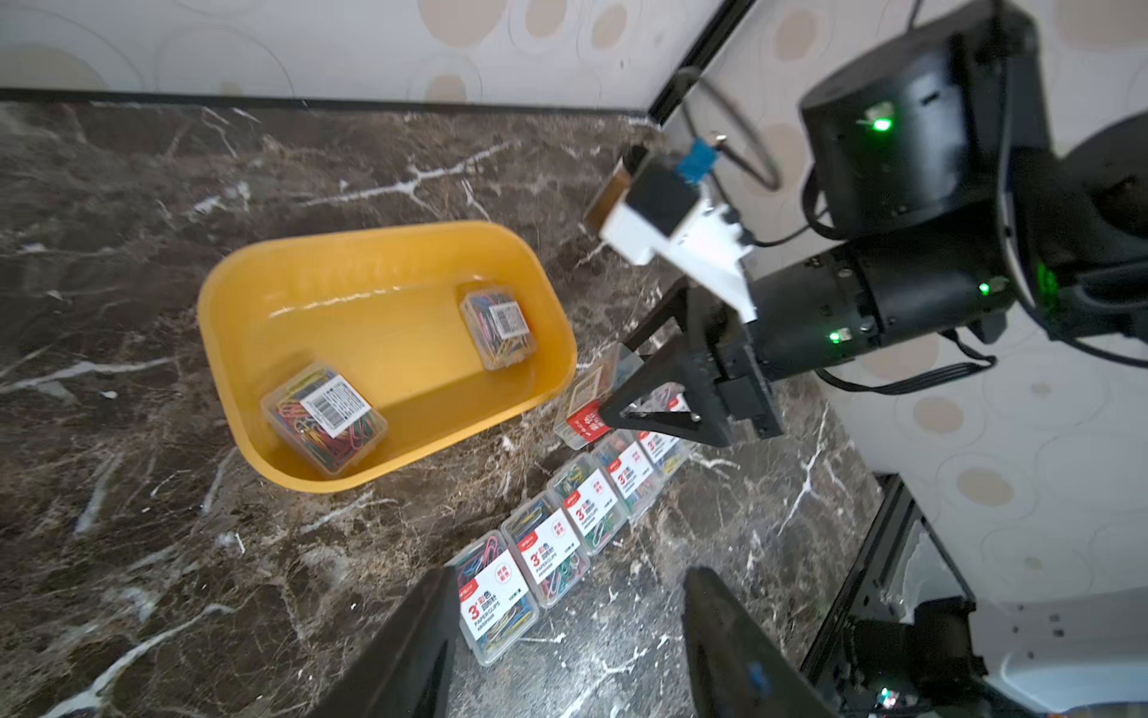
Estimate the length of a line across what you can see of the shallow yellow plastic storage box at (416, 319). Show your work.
Physical span ≈ 24.6 cm
Endpoints: (220, 398), (543, 269)
Span in the image = √((543 − 220)² + (398 − 269)²) = 348 px
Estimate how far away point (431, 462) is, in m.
0.327
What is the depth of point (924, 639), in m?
0.391
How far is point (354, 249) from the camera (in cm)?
30.4
